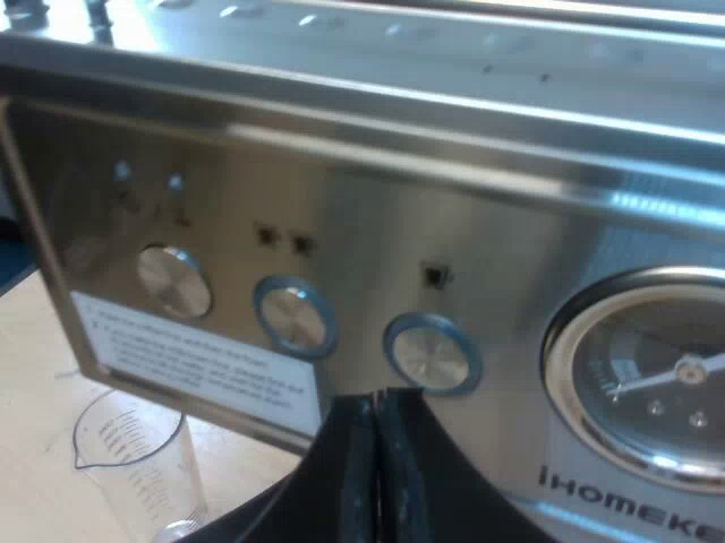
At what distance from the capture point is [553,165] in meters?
0.10

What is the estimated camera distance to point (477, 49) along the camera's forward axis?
11.5 centimetres

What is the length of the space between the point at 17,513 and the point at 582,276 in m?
0.43

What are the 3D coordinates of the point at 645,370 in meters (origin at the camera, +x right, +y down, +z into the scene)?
(0.045, 0.014, 0.115)

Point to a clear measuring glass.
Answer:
[129, 454]

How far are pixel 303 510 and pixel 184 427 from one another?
10.73 inches

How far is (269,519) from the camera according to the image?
75 millimetres

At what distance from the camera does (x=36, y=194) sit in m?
0.16

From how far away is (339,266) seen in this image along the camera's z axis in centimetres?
12.8

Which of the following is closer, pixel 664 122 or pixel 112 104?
pixel 664 122

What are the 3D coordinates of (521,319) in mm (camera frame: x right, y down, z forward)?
(25, 6, 117)

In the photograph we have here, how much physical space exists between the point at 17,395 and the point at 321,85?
477 millimetres

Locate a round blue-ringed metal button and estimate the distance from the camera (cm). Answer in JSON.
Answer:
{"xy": [429, 352], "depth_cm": 13.1}

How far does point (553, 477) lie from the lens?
13.7 centimetres

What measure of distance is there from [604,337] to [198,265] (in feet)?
0.27

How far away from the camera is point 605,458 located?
0.419ft

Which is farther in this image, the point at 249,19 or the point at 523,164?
the point at 249,19

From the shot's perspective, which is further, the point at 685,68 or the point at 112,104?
the point at 112,104

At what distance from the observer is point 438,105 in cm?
10.3
